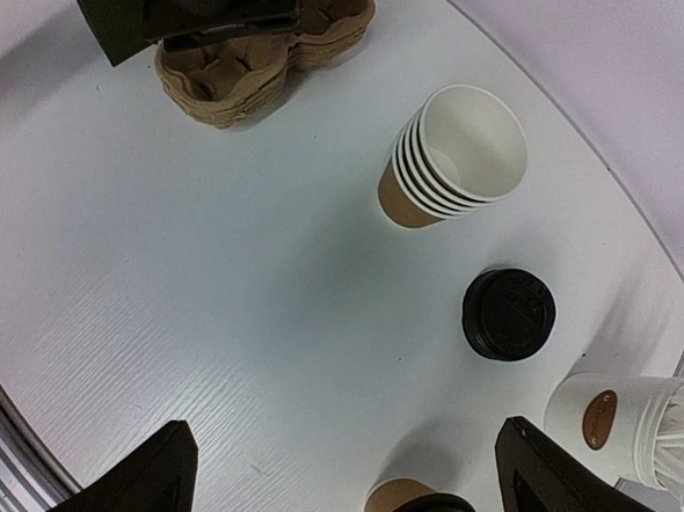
Q1. Advance the TCP 40 cm along its approach direction: would it remain short of the black lid near (508,302)?
A: No B: Yes
A1. A

Q2. Should the hand be moved left or right to match up with the black lid near (508,302)?
A: right B: left
A2. A

